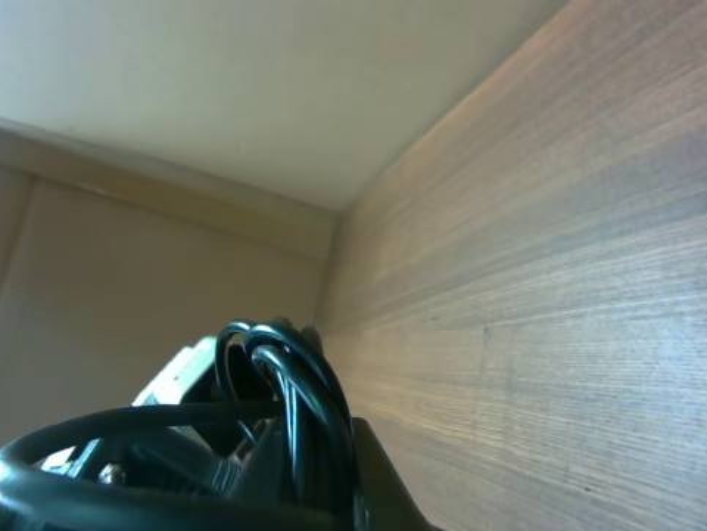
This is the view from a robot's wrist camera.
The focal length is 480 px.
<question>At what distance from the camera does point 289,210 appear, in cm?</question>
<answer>99.1 cm</answer>
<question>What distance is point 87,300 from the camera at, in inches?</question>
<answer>34.8 in</answer>
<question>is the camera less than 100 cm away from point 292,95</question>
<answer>Yes</answer>
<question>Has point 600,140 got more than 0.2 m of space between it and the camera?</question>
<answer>Yes</answer>
